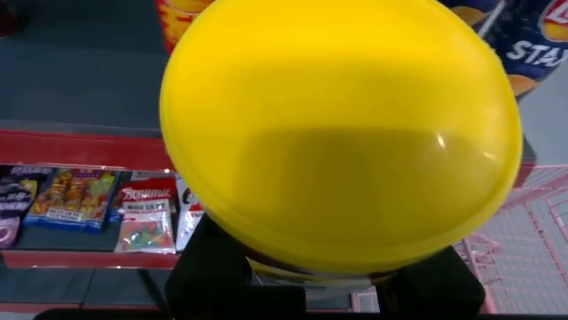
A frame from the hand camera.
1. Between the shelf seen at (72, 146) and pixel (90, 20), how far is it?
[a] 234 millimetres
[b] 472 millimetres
[a] 234 millimetres
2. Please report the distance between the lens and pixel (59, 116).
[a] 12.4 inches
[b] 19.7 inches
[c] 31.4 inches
[a] 12.4 inches
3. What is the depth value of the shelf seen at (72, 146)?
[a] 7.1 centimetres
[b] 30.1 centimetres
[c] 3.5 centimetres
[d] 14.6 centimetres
[b] 30.1 centimetres
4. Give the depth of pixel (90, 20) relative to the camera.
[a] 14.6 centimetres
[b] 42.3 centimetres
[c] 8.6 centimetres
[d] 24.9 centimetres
[b] 42.3 centimetres
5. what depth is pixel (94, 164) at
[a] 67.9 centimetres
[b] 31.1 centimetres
[b] 31.1 centimetres
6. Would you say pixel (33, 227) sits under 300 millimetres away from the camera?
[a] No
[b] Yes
[a] No
